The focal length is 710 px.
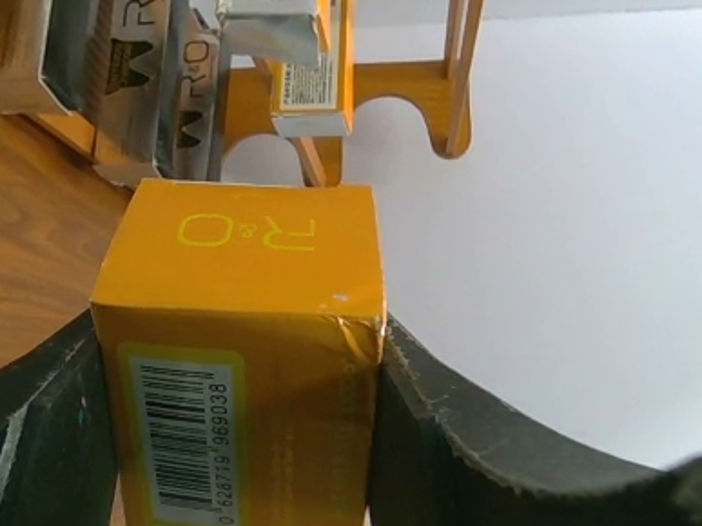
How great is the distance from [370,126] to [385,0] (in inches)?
5.85

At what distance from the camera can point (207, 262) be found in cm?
11.9

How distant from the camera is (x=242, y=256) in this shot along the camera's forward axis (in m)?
0.121

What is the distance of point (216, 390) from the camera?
0.394 ft

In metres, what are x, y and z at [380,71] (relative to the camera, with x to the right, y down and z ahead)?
(0.031, -0.207, 0.758)

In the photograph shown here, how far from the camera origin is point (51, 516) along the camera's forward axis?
0.094m

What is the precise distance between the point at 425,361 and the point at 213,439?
43mm

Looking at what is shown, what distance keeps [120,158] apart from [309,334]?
0.405m

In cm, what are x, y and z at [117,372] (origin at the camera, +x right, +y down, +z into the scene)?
(-4.0, 1.9, 11.9)

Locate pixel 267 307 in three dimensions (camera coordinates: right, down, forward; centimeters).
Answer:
(-1.3, 0.7, 11.1)

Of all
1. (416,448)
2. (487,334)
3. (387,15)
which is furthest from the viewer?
(387,15)

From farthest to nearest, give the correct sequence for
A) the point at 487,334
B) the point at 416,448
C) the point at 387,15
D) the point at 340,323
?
1. the point at 387,15
2. the point at 487,334
3. the point at 340,323
4. the point at 416,448

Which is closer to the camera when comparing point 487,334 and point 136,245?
point 136,245

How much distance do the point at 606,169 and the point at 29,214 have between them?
63.0 cm

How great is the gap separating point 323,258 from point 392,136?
2.455 feet

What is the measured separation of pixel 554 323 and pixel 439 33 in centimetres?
37.3

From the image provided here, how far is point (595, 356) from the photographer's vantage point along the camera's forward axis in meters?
0.778

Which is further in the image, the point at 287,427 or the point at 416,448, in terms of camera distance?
the point at 287,427

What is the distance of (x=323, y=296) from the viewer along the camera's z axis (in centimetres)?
11.4

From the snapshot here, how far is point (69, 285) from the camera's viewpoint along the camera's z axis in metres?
0.502

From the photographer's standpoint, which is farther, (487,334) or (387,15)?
(387,15)

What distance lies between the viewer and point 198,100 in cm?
63.1

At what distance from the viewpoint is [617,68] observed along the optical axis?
0.848 metres
